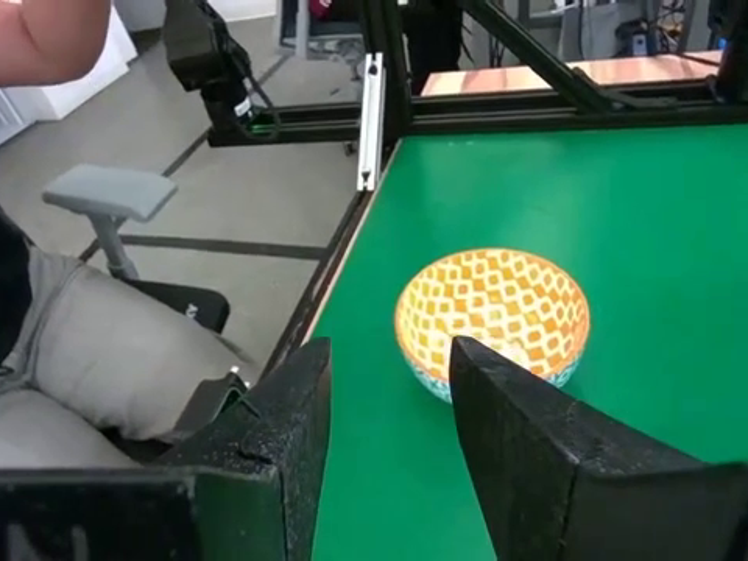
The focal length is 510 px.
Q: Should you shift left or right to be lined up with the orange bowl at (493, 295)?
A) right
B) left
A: A
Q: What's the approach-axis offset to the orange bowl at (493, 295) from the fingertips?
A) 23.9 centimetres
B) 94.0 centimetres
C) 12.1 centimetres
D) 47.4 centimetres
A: A
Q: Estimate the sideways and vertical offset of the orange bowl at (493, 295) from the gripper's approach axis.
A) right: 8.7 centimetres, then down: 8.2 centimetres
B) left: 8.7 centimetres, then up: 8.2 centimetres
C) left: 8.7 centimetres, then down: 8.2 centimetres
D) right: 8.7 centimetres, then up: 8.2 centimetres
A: A
